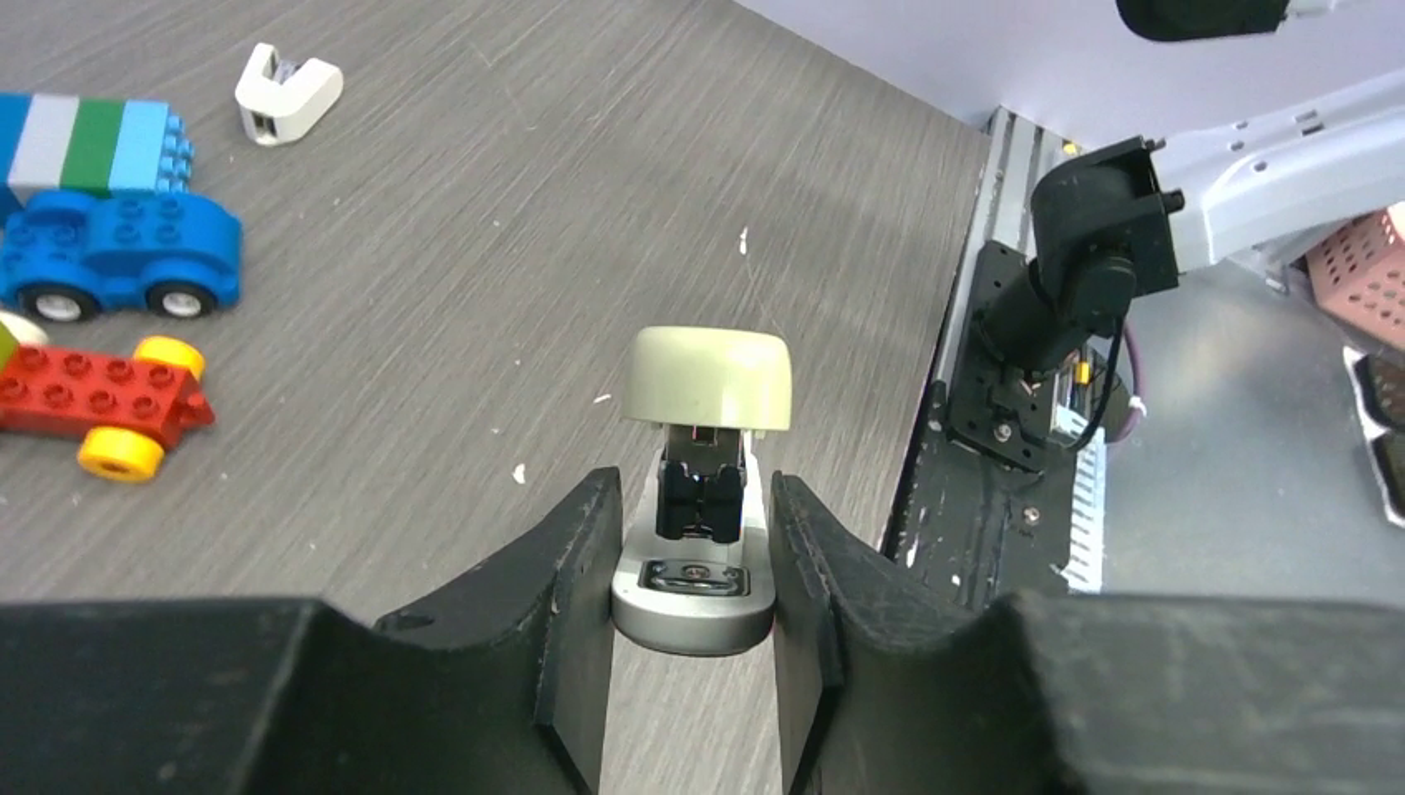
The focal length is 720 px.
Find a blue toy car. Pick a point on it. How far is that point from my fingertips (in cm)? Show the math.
Where the fingertips would meet: pixel (686, 488), depth ~ 14.9 cm
Blue toy car: pixel (130, 252), depth ~ 32.9 cm
Forward = object depth - fingertip depth = 32.9 - 14.9 = 18.0 cm
Right of the fingertips ~ -26.3 cm
Down from the fingertips ~ -8.7 cm
Straight-line distance = sqrt(forward**2 + right**2 + down**2) = sqrt(18.0**2 + (-26.3)**2 + (-8.7)**2) = 33.0 cm
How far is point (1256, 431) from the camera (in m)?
0.545
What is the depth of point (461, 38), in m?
0.527
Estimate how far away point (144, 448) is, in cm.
30.0
